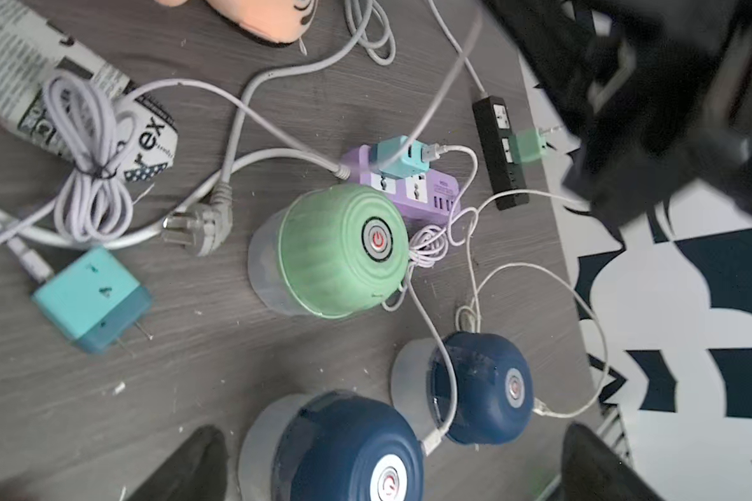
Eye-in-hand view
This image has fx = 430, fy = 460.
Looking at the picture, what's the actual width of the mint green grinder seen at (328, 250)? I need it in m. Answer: 0.083m
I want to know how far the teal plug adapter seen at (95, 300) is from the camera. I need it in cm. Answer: 24.0cm
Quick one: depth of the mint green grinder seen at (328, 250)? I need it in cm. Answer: 26.8cm
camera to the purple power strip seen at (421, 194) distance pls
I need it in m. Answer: 0.471m
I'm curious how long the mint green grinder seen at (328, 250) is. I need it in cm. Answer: 12.0cm
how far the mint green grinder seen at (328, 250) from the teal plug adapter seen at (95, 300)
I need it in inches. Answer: 5.3in
